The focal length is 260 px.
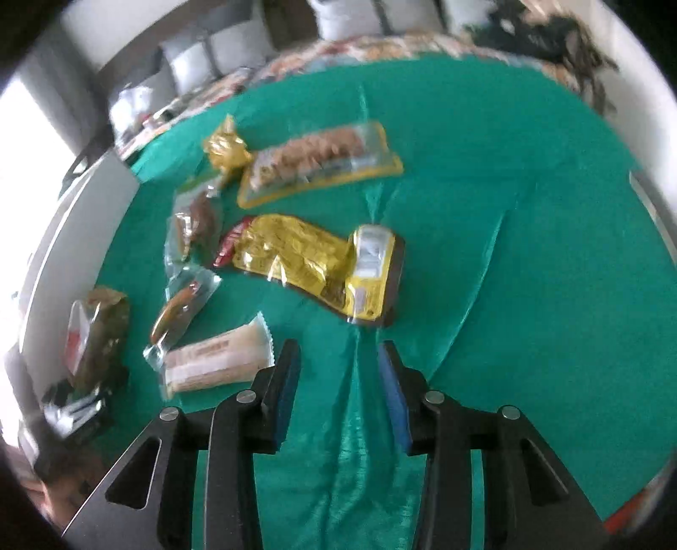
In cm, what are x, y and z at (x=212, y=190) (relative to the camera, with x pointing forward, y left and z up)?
(23.0, 12.2, 8.9)

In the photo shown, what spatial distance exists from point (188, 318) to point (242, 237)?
78 millimetres

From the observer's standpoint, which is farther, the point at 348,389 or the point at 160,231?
the point at 160,231

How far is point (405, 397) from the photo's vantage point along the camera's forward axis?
78mm

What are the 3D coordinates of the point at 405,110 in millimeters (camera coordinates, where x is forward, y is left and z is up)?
(259, -84, 204)

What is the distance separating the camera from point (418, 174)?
20.4cm

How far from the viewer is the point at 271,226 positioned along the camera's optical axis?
19.7cm

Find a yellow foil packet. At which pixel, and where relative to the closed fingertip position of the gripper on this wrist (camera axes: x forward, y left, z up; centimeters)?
(304, 262), offset (4.7, 2.1, 4.8)

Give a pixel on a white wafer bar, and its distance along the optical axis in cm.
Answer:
(216, 364), 15.0 cm

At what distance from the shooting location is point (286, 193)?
0.729 feet

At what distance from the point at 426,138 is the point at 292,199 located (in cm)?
14.7

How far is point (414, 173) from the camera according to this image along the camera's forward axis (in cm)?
20.6

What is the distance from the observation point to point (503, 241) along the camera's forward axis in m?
0.159

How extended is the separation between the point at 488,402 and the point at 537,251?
0.371 ft

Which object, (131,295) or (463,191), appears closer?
(463,191)

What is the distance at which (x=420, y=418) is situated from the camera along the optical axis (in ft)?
0.228

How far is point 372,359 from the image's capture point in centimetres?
14.8

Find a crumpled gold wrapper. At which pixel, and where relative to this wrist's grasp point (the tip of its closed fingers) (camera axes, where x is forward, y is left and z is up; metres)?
(226, 147), offset (0.137, 0.132, 0.195)

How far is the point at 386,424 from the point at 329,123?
310 millimetres
